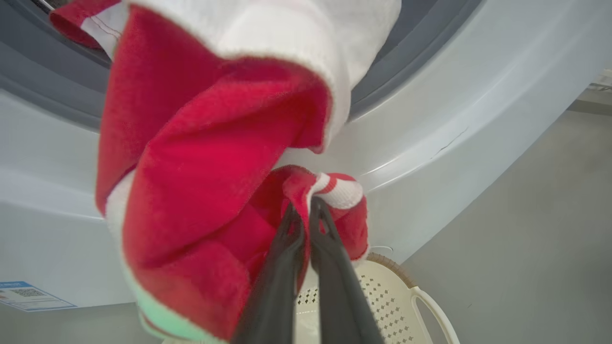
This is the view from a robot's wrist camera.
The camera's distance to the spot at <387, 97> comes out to 16.6 centimetres.
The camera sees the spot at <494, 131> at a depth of 18.9 centimetres.
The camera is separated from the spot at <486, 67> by 16.0 centimetres.
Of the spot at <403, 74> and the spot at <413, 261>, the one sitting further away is the spot at <413, 261>.
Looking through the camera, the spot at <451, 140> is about 19.5 centimetres away.
